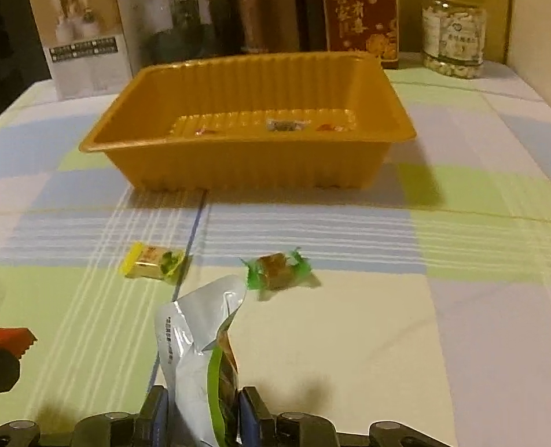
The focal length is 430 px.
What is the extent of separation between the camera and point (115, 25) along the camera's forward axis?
1.711 feet

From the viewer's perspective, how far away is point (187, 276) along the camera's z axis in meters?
0.295

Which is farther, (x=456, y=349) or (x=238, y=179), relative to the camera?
(x=238, y=179)

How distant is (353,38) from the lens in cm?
56.9

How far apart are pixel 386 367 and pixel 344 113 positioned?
323 mm

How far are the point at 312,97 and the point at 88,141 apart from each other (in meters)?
0.256

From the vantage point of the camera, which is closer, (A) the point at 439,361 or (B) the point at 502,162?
(A) the point at 439,361

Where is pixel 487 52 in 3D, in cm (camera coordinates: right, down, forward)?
(37.4, -30.6, 64.9)

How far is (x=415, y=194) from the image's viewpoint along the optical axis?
0.359 meters

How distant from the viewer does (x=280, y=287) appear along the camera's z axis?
11.11 inches

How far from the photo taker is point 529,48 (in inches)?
22.32

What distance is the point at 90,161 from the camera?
1.427 feet

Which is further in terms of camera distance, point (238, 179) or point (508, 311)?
point (238, 179)

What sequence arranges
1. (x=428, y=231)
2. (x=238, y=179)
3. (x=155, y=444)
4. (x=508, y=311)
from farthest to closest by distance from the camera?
(x=238, y=179) → (x=428, y=231) → (x=508, y=311) → (x=155, y=444)

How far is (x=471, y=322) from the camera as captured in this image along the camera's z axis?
252mm

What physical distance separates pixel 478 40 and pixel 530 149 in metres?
0.217

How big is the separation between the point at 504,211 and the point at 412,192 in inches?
3.36

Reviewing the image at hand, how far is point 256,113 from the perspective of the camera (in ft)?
1.607

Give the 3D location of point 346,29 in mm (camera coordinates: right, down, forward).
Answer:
(107, -274, 561)

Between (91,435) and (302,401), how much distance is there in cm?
16.1

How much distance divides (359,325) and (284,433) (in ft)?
0.573

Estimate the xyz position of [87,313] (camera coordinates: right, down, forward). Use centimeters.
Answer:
(-12.8, 5.9, 27.1)

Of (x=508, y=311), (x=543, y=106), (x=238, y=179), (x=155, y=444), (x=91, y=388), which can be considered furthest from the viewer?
(x=543, y=106)
